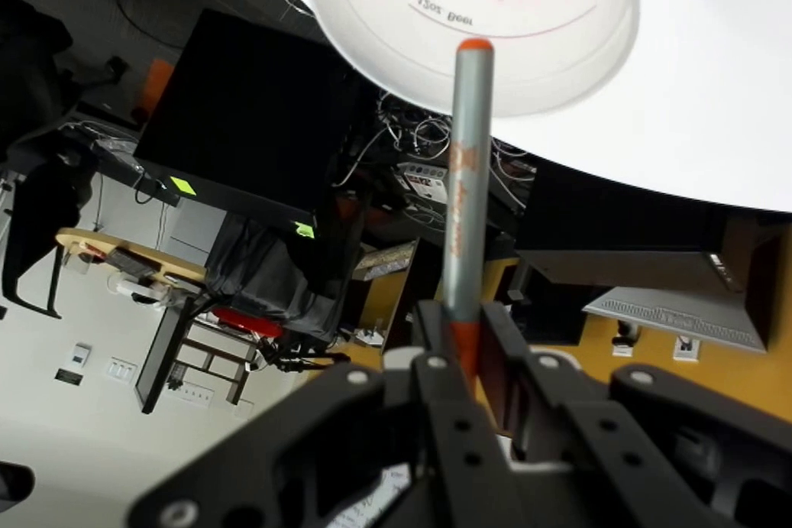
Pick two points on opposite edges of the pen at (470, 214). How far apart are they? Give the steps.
Physical size ≈ 1.1 cm
Edges: (447, 213), (486, 215)
Size in pixels = √((486 - 447)² + (215 - 213)²) = 39 px
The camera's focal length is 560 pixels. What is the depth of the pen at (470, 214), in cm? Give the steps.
Distance from the camera = focal length × physical size / size in pixels = 560 × 1.1 / 39 = 15.8 cm
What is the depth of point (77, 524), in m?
3.92
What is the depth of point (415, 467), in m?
0.12
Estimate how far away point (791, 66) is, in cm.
26.8
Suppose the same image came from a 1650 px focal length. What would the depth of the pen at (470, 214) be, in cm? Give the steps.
Distance from the camera = focal length × physical size / size in pixels = 1650 × 1.1 / 39 = 46.5 cm
